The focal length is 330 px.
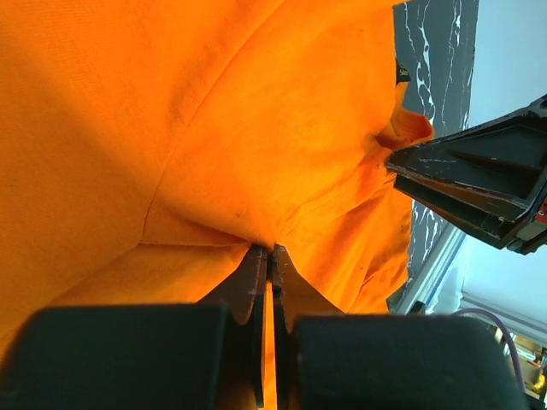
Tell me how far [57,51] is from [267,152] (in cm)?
8.2

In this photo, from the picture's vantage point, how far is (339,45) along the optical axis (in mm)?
154

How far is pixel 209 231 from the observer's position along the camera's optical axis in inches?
5.16

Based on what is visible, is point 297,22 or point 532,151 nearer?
point 297,22

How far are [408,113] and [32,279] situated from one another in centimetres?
23.7

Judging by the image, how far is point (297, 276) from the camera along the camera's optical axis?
0.102 metres

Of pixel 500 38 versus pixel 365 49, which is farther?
pixel 500 38

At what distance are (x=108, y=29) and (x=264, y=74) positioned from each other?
59mm

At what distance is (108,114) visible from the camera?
0.089 m

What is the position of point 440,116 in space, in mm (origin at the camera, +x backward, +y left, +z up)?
(-321, -161, 89)

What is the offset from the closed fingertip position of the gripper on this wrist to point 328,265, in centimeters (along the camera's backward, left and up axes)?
(-6.7, -3.7, -1.8)

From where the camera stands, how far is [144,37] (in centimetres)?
9.1

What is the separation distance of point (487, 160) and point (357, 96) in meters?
0.085

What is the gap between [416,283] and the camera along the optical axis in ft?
1.366

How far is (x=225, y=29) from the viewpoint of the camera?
109 millimetres

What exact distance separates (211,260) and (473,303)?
28.10 inches

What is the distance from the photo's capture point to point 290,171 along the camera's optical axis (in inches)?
6.15

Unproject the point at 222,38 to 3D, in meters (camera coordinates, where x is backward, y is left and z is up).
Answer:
(-0.109, 0.017, 0.056)

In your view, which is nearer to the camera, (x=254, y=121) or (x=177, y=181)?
(x=177, y=181)

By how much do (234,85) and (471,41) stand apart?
0.325 metres

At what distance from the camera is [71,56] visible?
0.262ft

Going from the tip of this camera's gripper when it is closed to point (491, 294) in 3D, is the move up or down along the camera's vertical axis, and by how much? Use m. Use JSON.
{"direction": "down", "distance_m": 0.148}

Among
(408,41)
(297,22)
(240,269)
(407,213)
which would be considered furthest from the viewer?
(407,213)

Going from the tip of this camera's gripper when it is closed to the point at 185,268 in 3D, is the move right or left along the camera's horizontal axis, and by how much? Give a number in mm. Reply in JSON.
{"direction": "left", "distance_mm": 33}

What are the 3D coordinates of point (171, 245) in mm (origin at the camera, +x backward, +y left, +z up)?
(-121, 38, -14)

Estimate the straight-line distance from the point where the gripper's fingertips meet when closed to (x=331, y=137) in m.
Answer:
0.068

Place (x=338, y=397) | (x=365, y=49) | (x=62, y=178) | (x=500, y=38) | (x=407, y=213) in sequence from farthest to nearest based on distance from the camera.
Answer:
(x=500, y=38) > (x=407, y=213) > (x=365, y=49) > (x=62, y=178) > (x=338, y=397)
